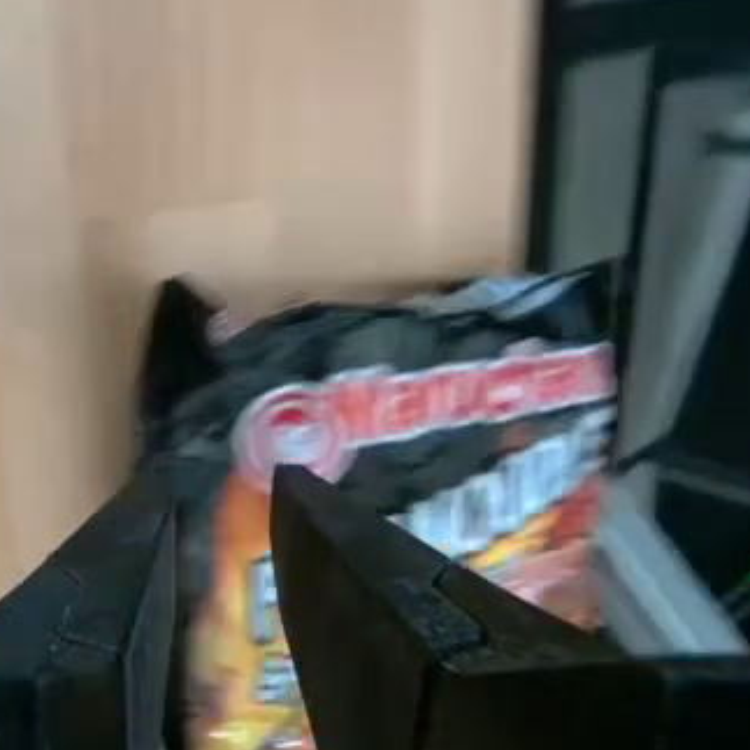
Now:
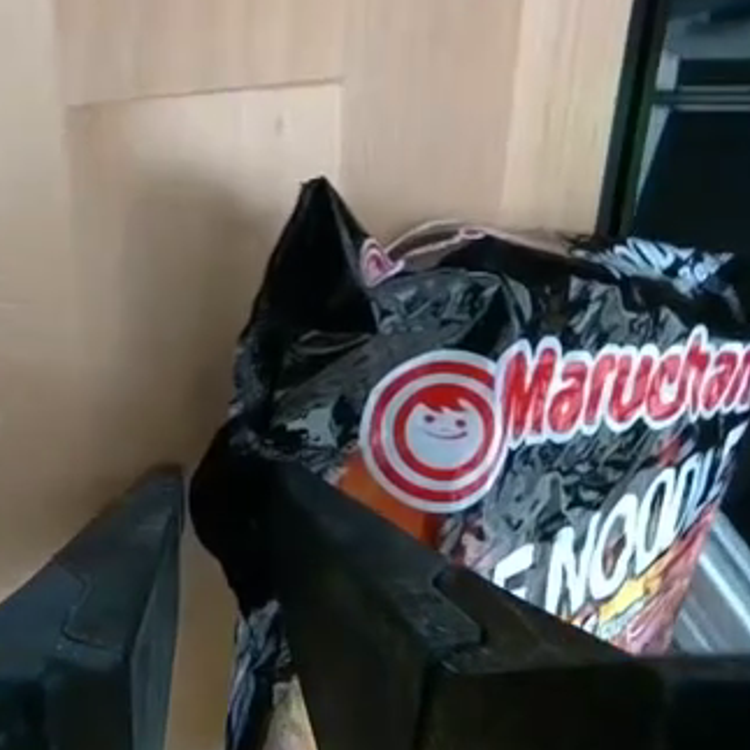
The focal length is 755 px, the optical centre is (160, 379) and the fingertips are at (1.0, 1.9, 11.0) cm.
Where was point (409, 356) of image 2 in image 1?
[259, 390]
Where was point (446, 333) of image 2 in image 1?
[287, 372]
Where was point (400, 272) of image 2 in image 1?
[243, 333]
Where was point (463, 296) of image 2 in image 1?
[296, 344]
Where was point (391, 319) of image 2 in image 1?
[239, 366]
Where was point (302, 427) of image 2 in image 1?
[190, 446]
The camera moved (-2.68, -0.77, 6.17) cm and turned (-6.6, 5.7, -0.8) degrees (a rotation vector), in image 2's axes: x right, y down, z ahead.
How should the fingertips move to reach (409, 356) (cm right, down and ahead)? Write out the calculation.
In image 1: (259, 390)
Lens distortion: small
Without the rotation = (259, 390) rotated by (6.6, -5.7, 0.8) degrees = (184, 304)
Parallax in x = 184 - 409 = -225 px
Pixels from centre = 184 - 160 = 24 px
Depth = (focal length * move right - pixels from centre * move ahead) / parallax = (755 * (-2.68) - 24 * 6.17) / (-225) = (-2023.4 - 148.08) / (-225) = -2171.48 / (-225) = 9.7 cm
Right of the camera = (x - centre x) * depth / focal length = (409 - 160) * 9.7 / 755 = 3.2 cm
Down from the camera = (y - centre y) * depth / focal length = (356 - 379) * 9.7 / 755 = -0.3 cm
Offset = (right, down, depth) - fingertips = (3.2, -0.3, 9.7) - (1.0, 1.9, 11.0) = (2.2, -2.2, -1.3) cm
Would closing now pinch that exact spot? no
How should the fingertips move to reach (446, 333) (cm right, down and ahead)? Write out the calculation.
In image 1: (287, 372)
Lens distortion: small
Without the rotation = (287, 372) rotated by (6.6, -5.7, 0.8) degrees = (212, 286)
Parallax in x = 212 - 446 = -234 px
Pixels from centre = 212 - 160 = 52 px
Depth = (focal length * move right - pixels from centre * move ahead) / parallax = (755 * (-2.68) - 52 * 6.17) / (-234) = (-2023.4 - 320.84) / (-234) = -2344.24 / (-234) = 10.0 cm
Right of the camera = (x - centre x) * depth / focal length = (446 - 160) * 10.0 / 755 = 3.8 cm
Down from the camera = (y - centre y) * depth / focal length = (333 - 379) * 10.0 / 755 = -0.6 cm
Offset = (right, down, depth) - fingertips = (3.8, -0.6, 10.0) - (1.0, 1.9, 11.0) = (2.8, -2.5, -1.0) cm
Would closing now pinch that exact spot? no
